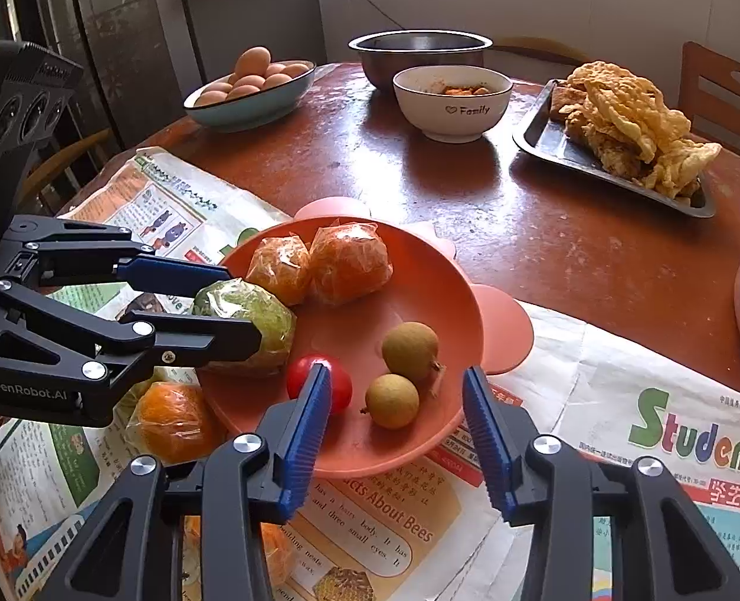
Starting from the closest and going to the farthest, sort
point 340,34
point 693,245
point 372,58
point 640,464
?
point 640,464
point 693,245
point 372,58
point 340,34

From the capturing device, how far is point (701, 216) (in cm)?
19.5

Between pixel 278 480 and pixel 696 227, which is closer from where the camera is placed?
pixel 278 480

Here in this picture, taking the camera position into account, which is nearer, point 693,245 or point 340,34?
point 693,245

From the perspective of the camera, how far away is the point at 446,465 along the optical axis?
141 mm

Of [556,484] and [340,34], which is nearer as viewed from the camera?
[556,484]

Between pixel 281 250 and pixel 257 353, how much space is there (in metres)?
0.060

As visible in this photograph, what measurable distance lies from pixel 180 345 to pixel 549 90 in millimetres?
484

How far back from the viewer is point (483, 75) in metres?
0.314

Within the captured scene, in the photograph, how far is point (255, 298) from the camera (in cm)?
15.8

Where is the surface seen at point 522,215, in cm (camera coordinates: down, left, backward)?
(-6.1, -10.9, -23.9)

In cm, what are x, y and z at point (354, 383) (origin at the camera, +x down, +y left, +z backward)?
(3.9, 0.8, -16.9)

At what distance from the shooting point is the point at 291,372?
0.500ft

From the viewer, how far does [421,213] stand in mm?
252

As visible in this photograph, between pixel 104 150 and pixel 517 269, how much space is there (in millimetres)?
1232

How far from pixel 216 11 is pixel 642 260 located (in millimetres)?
984

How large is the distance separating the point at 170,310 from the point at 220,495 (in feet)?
0.601

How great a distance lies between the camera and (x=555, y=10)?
2.250 ft

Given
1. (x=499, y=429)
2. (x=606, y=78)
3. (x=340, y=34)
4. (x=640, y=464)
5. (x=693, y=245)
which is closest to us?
(x=640, y=464)

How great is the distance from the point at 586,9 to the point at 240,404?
3.932ft

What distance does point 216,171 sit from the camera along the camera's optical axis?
0.336 meters

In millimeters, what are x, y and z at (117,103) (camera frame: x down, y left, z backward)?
(-605, 816, -811)

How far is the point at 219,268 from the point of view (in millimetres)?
172
